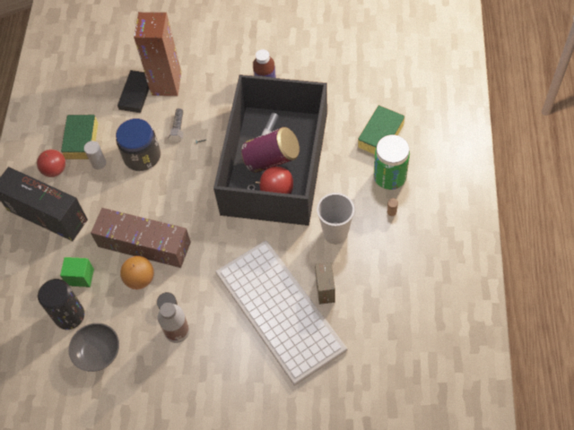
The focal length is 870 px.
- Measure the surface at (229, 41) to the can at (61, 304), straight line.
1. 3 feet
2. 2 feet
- 1
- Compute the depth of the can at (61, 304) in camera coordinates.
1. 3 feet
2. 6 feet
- 2
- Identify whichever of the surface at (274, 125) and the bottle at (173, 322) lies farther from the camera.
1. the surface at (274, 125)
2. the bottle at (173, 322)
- 1
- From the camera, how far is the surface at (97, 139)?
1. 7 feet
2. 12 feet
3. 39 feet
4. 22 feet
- 1
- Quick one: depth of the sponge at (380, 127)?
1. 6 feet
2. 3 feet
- 1
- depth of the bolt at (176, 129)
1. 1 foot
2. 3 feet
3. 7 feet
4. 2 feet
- 3
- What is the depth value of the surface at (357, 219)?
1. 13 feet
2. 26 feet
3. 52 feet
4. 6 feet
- 4
